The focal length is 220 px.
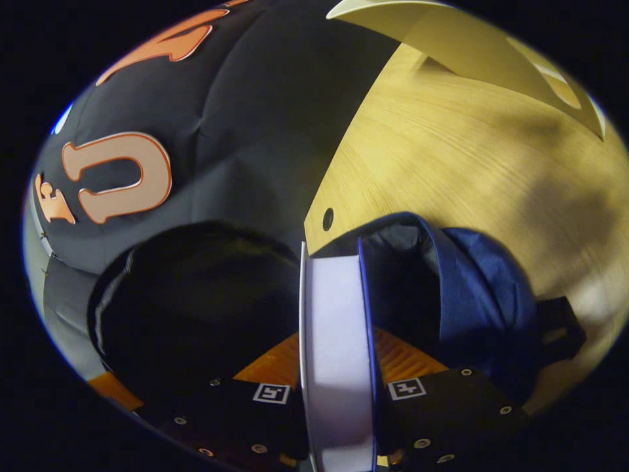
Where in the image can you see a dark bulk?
[190,307]

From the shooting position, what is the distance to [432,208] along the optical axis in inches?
8.44

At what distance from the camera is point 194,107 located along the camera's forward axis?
0.937 feet

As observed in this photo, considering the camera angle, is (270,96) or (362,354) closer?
(362,354)

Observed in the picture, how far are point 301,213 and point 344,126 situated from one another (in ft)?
0.98

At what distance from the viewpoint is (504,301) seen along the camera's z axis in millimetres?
92

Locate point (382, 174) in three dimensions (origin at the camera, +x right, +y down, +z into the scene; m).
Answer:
(0.106, -0.112, 0.311)

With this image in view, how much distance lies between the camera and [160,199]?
1.402 feet

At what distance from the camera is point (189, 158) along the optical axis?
0.38 meters

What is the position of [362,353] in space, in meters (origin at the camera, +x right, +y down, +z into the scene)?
(0.024, 0.071, 0.095)

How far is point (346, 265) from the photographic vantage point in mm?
129

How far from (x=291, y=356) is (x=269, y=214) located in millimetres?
510

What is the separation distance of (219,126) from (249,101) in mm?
83

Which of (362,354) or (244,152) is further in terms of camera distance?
(244,152)

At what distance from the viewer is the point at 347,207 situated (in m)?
0.41

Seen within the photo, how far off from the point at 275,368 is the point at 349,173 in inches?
15.98

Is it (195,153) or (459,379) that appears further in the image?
(195,153)

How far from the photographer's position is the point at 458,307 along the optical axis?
0.360 ft
